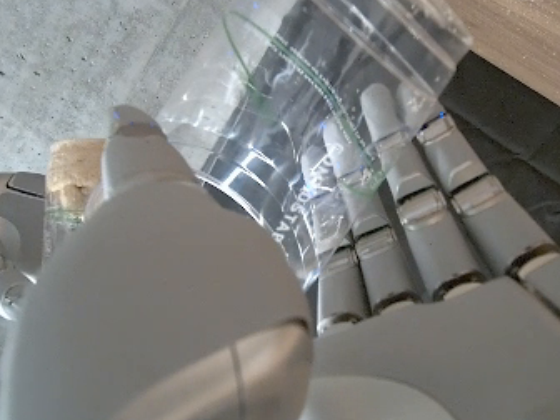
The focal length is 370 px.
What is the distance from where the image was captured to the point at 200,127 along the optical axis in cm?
11.8

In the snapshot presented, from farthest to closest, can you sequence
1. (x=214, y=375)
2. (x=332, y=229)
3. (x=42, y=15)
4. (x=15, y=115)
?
(x=15, y=115)
(x=42, y=15)
(x=332, y=229)
(x=214, y=375)

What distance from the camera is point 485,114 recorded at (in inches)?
21.37

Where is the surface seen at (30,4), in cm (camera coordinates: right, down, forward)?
(-45.9, -35.5, 77.9)

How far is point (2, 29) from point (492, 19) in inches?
33.81

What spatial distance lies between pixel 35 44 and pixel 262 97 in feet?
2.933

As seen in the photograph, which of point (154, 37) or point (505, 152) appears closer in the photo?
point (505, 152)

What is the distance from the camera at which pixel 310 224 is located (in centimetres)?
11.6

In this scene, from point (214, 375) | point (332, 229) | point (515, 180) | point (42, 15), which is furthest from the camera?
point (42, 15)

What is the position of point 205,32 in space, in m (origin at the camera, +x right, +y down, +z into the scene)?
(-0.172, -0.397, 0.944)

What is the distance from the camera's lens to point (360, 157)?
111 millimetres

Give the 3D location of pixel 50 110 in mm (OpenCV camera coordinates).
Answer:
(-499, -202, 913)

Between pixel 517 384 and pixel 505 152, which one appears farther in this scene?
pixel 505 152

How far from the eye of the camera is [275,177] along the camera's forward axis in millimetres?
116

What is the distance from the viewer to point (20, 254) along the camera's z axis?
31.0 cm

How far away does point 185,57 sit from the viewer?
966 mm

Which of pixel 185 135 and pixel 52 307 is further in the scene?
pixel 185 135

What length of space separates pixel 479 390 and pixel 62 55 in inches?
38.81

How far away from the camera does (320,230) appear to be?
116 mm

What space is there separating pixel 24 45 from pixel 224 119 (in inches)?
34.97

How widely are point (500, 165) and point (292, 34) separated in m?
0.519

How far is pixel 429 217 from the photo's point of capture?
10.0 centimetres

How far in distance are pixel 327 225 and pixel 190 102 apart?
2.12 inches
